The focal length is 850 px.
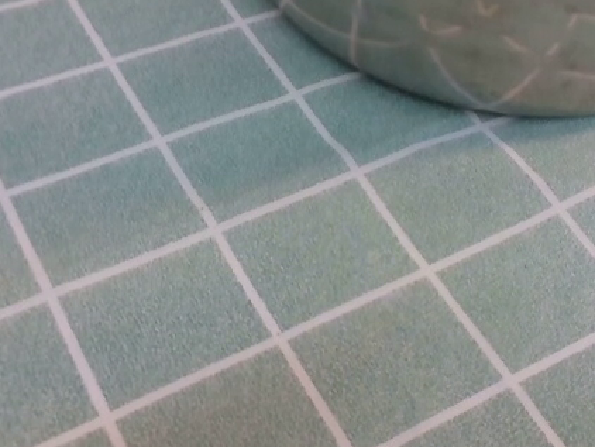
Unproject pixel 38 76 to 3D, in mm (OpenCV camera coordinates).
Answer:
(-87, -50, 298)

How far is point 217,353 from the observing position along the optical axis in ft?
0.768

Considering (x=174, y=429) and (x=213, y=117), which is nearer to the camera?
(x=174, y=429)

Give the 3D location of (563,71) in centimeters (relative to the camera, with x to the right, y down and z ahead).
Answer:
(8.7, -5.0, 27.8)

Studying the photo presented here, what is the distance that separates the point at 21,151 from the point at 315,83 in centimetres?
10.0

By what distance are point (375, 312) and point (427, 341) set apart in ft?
0.057

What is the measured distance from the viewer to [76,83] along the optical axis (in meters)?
0.297

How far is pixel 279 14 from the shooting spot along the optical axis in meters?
0.325

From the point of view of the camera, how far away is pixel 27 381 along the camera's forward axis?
22.7 cm

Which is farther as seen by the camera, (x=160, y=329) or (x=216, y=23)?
(x=216, y=23)

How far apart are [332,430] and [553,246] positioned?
0.095 m

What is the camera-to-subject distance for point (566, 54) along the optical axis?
273 mm

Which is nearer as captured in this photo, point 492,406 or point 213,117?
point 492,406

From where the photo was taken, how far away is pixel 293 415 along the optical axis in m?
0.224

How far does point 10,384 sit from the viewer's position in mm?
226

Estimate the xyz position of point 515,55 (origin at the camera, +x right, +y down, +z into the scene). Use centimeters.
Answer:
(7.0, -5.4, 27.3)

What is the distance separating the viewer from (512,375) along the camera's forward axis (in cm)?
23.4

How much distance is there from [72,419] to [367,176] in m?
0.118

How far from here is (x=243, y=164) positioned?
0.278m

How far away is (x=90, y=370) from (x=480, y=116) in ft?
0.514

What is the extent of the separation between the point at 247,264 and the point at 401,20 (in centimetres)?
9.4
